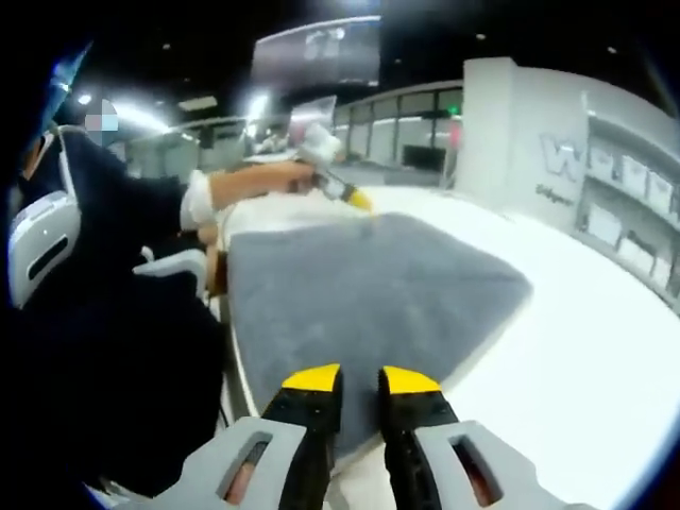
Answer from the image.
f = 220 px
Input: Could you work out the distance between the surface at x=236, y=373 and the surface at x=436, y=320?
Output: about 9.8 in
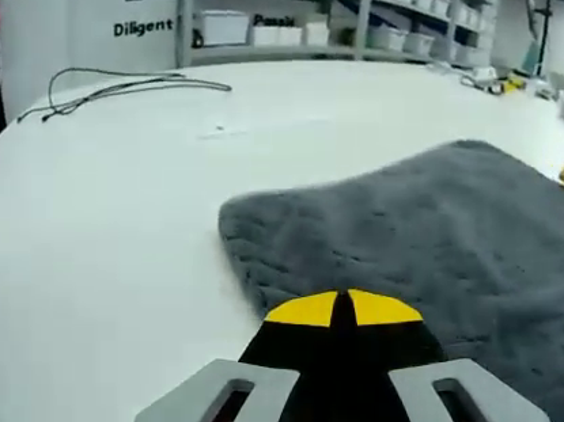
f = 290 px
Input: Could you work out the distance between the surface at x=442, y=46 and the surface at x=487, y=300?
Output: about 156.1 in
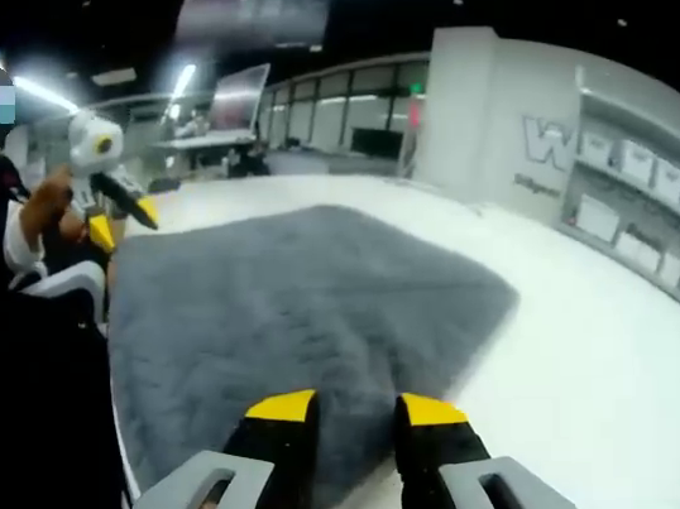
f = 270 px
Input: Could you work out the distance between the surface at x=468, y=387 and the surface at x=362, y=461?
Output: about 3.4 in
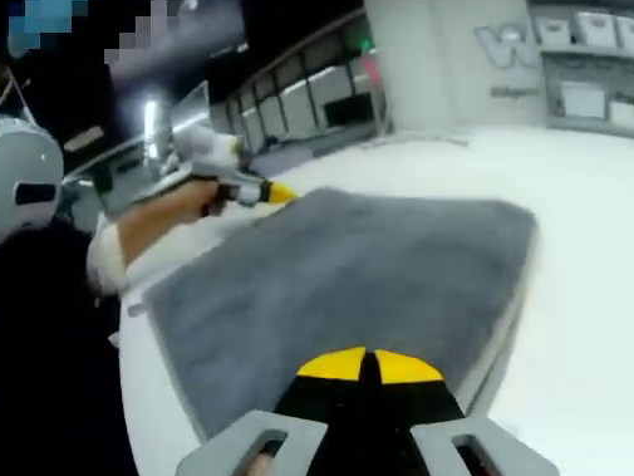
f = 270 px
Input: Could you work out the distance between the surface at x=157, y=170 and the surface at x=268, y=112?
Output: about 103.0 in
